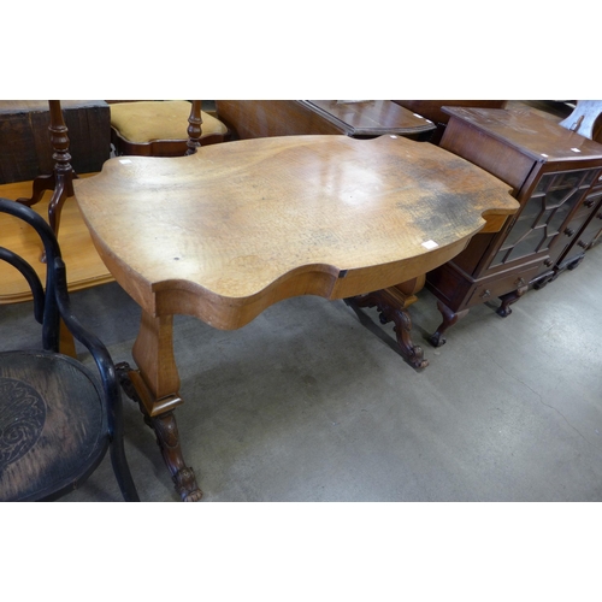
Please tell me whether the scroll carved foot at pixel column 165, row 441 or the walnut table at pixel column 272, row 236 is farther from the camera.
The scroll carved foot.
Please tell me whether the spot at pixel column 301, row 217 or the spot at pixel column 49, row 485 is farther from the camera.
The spot at pixel column 301, row 217.
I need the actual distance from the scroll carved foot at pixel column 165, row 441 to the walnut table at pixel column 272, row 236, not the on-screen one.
0.78 metres.
